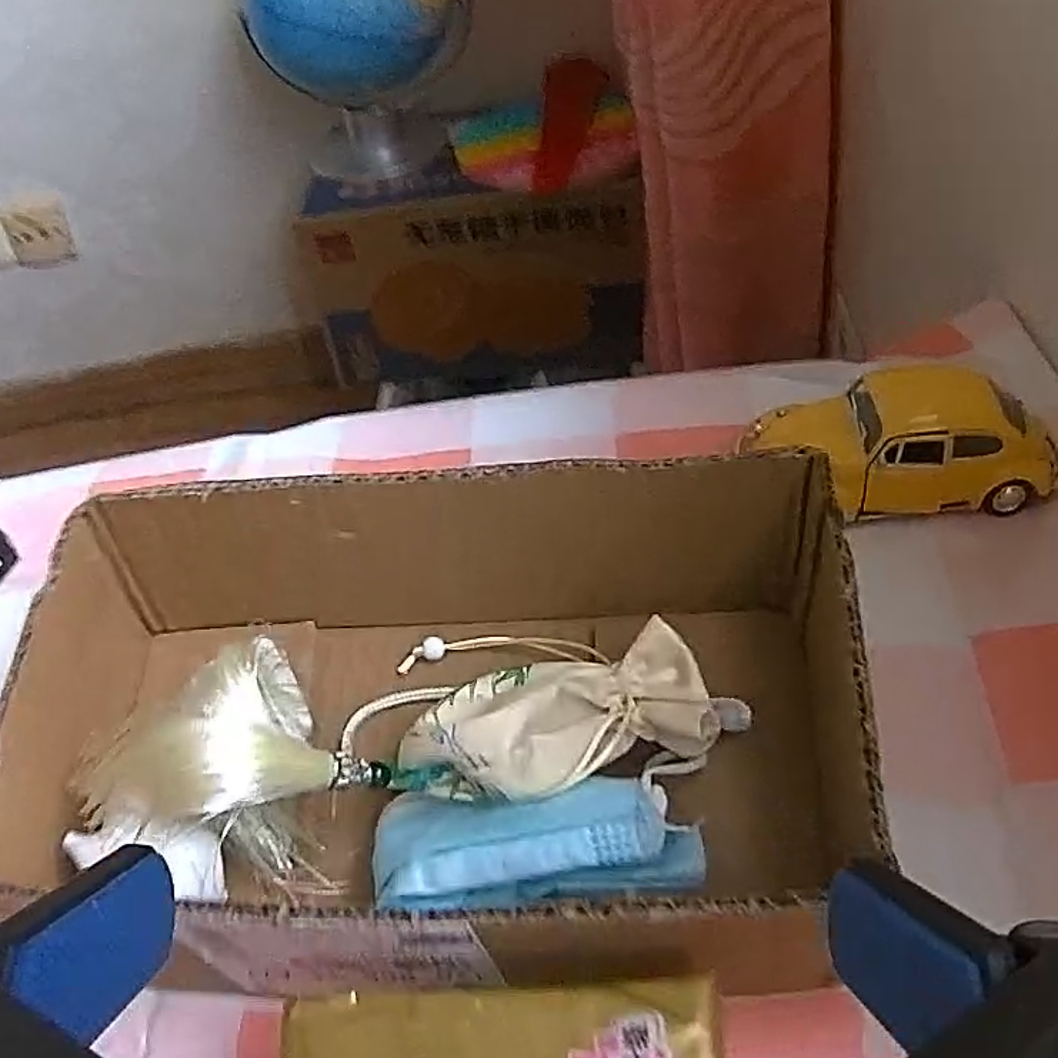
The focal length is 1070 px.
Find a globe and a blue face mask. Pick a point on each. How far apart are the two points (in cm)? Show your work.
Globe: pixel (354, 3), depth ≈ 81.2 cm
Blue face mask: pixel (600, 834), depth ≈ 25.0 cm
Gap across the image ≈ 60.6 cm
Depth gap = 81.2 - 25.0 = 56.2 cm
Distance = sqrt(gap across the image^2 + depth gap^2) = sqrt(60.6^2 + 56.2^2) = 82.6 cm
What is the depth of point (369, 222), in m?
0.937
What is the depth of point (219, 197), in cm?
116.2
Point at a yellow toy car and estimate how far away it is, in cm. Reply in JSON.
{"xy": [917, 440], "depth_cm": 33.4}
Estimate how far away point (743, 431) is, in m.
0.399
